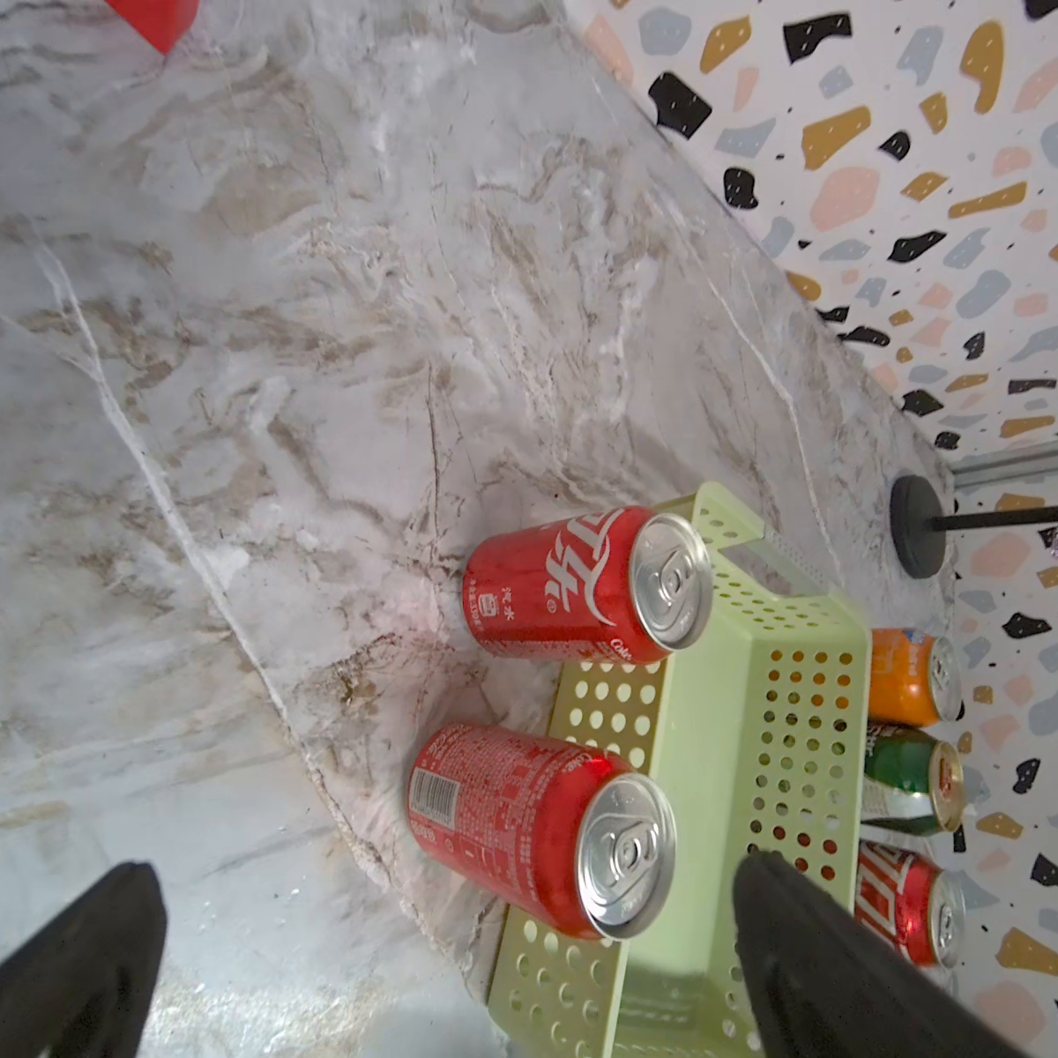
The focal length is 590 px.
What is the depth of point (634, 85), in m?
0.459
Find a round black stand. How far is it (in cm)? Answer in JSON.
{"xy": [918, 541], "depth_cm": 65.3}
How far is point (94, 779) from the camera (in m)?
0.223
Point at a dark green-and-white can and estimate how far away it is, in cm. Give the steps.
Position in the image: (912, 765)
Edge pixels: (864, 776), (963, 782)
Apparent size = √((963 - 864)² + (782 - 776)²) = 99 px
Physical size ≈ 6.4 cm
Depth = focal length × physical size / apparent size = 590 × 6.4 / 99 = 38.1 cm
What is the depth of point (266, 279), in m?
0.280
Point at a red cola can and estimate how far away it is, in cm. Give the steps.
Position in the image: (536, 813)
Edge pixels: (422, 750), (667, 889)
Apparent size = √((667 - 422)² + (889 - 750)²) = 282 px
Physical size ≈ 11.8 cm
Depth = focal length × physical size / apparent size = 590 × 11.8 / 282 = 24.7 cm
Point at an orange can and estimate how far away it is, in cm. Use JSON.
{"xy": [912, 677], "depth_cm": 39.0}
